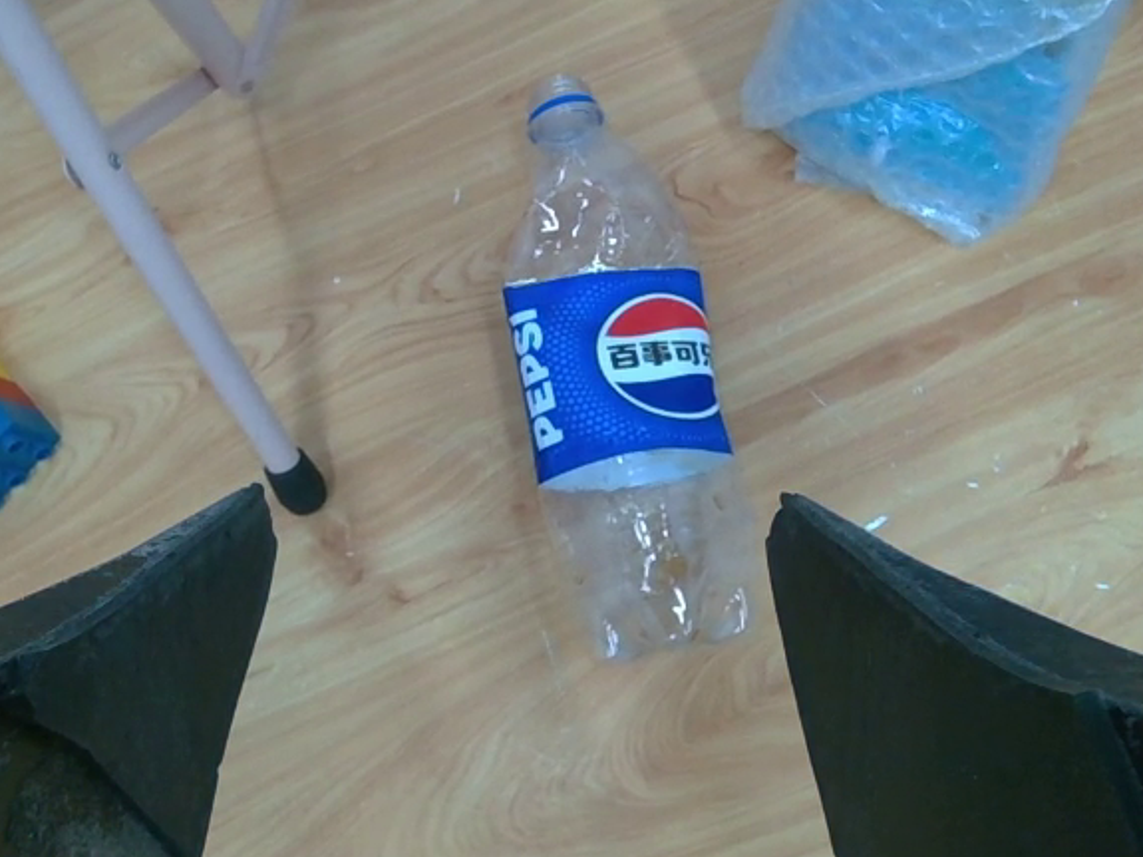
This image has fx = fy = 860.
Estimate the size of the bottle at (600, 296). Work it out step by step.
Physical size ≈ 22.2 cm
Endpoints: (552, 78), (677, 645)
Size in the image = √((677 - 552)² + (645 - 78)²) = 581 px
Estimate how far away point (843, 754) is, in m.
0.114
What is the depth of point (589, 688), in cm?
32.2
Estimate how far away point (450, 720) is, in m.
0.328
